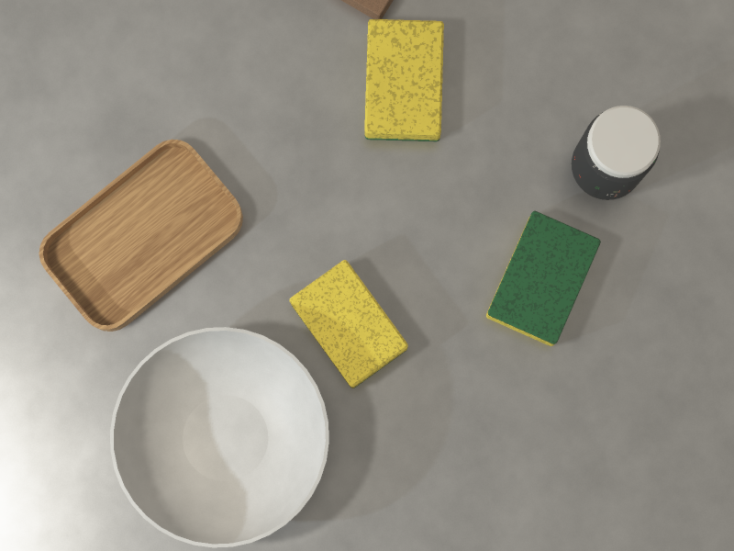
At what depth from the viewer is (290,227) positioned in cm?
138.4

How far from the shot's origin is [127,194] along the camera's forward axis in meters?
1.386

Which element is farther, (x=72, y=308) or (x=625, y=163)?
(x=72, y=308)

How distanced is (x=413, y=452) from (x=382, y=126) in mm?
290

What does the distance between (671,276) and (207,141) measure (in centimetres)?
43.5

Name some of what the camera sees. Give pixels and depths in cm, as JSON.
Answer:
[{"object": "bowl", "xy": [219, 437], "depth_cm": 135.5}]

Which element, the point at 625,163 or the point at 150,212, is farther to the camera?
the point at 150,212

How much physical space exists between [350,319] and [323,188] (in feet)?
0.417

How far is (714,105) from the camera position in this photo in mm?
1396

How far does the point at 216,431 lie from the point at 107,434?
97 millimetres

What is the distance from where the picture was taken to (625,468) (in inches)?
53.26

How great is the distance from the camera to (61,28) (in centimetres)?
141.0

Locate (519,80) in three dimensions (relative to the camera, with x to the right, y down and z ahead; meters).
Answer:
(0.139, -0.178, 1.400)

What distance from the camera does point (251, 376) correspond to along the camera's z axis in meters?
1.355

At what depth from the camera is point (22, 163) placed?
4.572ft

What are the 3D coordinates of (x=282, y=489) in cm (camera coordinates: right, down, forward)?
(-7.4, 18.5, 133.5)

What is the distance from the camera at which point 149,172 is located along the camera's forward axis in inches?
54.66
